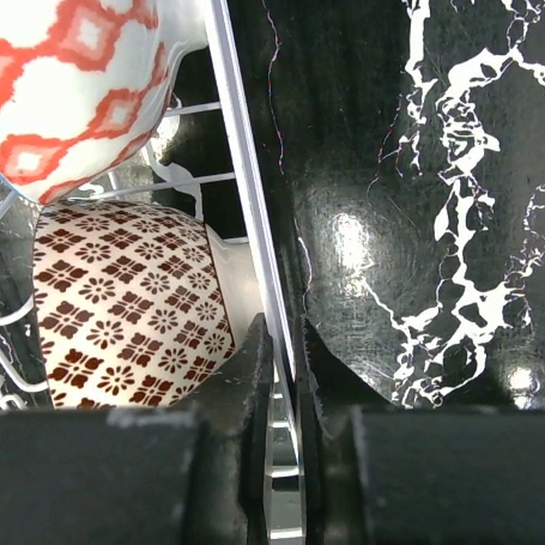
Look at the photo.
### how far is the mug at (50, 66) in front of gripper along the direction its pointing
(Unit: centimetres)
1.3 cm ahead.

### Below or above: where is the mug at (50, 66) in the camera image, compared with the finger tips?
In the camera image, the mug at (50, 66) is above the finger tips.

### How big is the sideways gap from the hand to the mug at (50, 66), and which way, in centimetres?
For the mug at (50, 66): 4.8 cm to the left.

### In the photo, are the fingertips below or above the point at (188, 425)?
The fingertips appear above the point at (188, 425) in the photo.

